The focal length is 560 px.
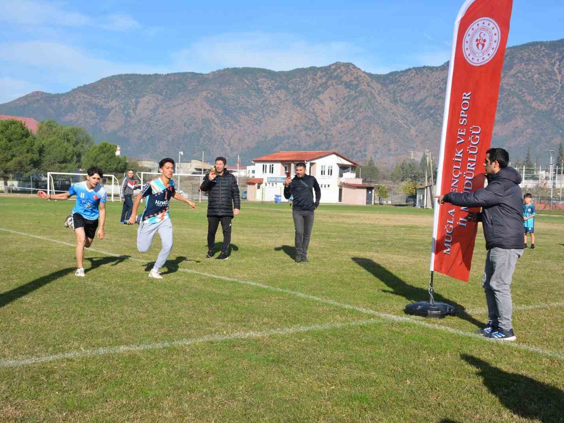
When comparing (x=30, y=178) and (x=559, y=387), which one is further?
(x=30, y=178)

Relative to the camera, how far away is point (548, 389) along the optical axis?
15.0ft

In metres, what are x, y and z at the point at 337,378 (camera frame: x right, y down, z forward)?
(0.47, 1.41, 4.70)

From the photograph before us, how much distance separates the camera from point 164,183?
32.5ft

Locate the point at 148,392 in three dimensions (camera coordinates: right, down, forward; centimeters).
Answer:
(-103, 140, 432)

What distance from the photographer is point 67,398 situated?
4.17 m

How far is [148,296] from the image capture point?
812 cm

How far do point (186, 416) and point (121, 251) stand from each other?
10.0 m

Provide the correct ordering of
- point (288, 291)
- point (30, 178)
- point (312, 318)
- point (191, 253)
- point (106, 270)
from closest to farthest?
point (312, 318) < point (288, 291) < point (106, 270) < point (191, 253) < point (30, 178)

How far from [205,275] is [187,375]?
5447 millimetres

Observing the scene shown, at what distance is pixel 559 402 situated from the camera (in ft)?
14.1

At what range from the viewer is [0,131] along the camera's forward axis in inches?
3066

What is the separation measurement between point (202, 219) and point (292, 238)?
9915mm

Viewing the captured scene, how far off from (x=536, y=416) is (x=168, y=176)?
730cm

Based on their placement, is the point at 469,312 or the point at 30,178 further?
the point at 30,178

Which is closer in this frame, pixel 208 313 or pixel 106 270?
pixel 208 313

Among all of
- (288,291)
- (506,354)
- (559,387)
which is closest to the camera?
(559,387)

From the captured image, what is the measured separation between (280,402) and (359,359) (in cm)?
128

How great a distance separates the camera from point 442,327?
6589mm

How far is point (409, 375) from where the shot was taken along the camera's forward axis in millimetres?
4813

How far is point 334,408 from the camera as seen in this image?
4.07 meters

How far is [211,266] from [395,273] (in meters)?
3.69

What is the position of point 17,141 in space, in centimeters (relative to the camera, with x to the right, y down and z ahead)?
(-3697, -985, 7858)
